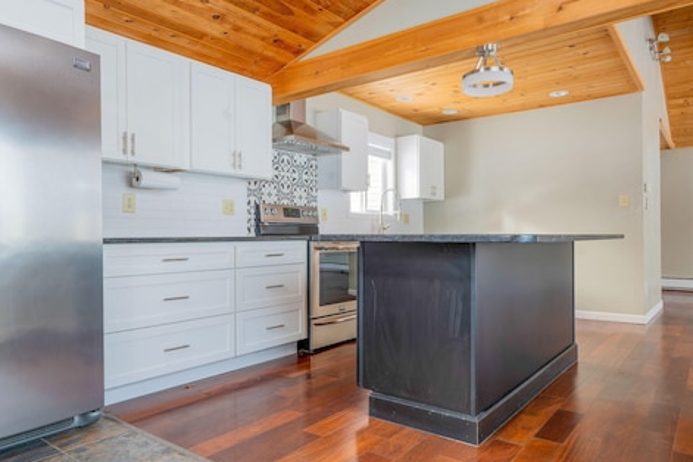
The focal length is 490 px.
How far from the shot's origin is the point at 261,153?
371cm

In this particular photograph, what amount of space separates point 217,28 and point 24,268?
2203 millimetres

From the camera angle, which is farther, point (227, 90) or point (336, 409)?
point (227, 90)

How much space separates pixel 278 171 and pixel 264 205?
1.26 ft

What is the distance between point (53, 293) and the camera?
204 centimetres

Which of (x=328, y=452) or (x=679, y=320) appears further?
(x=679, y=320)

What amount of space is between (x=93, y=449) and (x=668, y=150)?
8.89 m

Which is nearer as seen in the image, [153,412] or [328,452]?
[328,452]

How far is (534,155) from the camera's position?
18.1 feet

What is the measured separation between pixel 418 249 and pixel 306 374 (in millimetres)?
1312

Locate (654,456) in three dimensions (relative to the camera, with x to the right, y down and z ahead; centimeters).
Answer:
(121, 89, 196)

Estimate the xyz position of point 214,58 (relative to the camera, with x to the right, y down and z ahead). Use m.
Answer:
(-1.02, -1.33, 3.75)

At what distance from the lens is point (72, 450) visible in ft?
6.50

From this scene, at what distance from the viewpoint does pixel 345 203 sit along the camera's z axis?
4.99m

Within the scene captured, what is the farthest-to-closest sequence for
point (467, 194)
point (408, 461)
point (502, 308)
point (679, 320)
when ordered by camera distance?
1. point (467, 194)
2. point (679, 320)
3. point (502, 308)
4. point (408, 461)

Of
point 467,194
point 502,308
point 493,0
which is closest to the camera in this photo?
point 502,308

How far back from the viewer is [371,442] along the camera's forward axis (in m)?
2.10

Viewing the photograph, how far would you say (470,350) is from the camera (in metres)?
2.09

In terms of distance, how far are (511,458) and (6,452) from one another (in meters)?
2.01

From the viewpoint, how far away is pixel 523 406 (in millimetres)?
2504

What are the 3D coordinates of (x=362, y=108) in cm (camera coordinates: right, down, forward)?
(17, -132, 528)

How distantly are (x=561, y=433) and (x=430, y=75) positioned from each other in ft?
10.5

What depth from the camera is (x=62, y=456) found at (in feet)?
6.33
